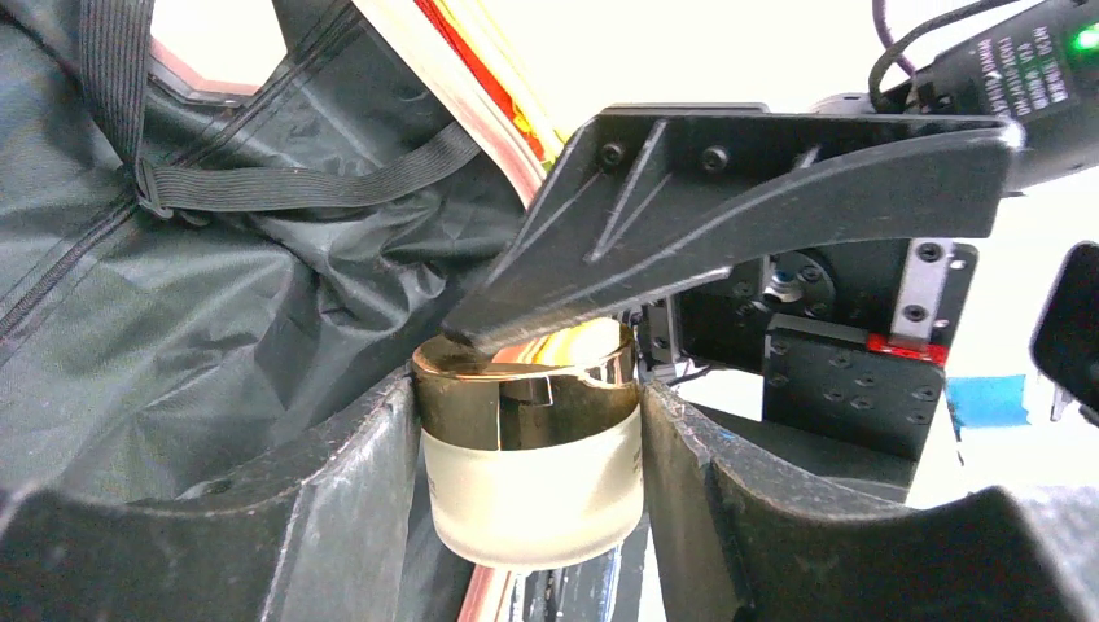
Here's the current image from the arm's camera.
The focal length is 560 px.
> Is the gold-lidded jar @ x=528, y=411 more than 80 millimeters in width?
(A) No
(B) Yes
A
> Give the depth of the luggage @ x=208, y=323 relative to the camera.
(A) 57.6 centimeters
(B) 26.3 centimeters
B
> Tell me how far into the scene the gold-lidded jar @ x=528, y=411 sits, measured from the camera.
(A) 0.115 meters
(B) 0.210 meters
A
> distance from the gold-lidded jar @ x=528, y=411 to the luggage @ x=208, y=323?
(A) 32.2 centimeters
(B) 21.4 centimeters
B
